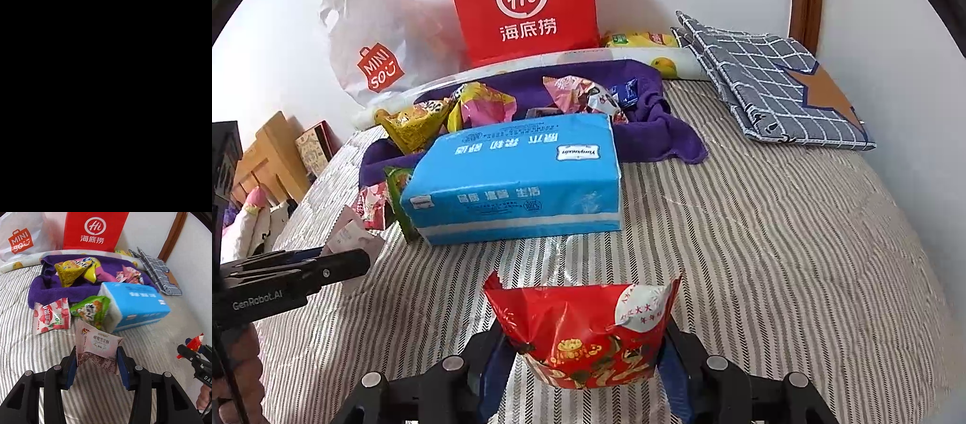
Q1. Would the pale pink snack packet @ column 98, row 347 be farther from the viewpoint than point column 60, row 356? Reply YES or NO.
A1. NO

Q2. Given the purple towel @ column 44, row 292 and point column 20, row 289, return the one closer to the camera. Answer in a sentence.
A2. The purple towel @ column 44, row 292 is the nearer one.

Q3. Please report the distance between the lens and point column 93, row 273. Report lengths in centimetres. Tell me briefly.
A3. Roughly 21.1 centimetres from the viewpoint.

